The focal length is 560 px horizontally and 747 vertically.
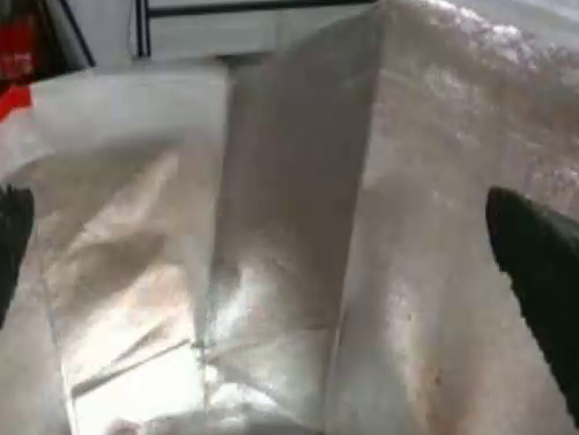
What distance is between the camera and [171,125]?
285 mm

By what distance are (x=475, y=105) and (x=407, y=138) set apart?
0.133 feet

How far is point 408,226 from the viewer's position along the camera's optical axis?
33.0 cm

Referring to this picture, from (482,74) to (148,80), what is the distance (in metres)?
0.158

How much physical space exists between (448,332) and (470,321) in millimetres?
16

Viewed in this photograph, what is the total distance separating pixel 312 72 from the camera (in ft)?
1.016

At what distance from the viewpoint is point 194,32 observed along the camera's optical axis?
293.7 cm

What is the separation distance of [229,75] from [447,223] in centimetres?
13.0

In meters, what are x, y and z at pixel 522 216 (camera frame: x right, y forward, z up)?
(0.046, 0.119, 0.000)

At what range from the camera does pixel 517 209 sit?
0.395 ft

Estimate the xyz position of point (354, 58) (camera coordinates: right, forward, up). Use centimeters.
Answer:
(3.4, 30.5, 6.4)

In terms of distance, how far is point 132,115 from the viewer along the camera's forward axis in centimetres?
27.3

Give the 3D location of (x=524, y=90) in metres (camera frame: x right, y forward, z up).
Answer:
(0.103, 0.264, 0.043)

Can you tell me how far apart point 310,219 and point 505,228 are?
22.6 cm

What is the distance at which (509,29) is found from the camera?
26.2cm

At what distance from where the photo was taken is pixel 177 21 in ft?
9.458

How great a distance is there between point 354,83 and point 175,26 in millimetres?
2747

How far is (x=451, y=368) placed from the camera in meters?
0.327
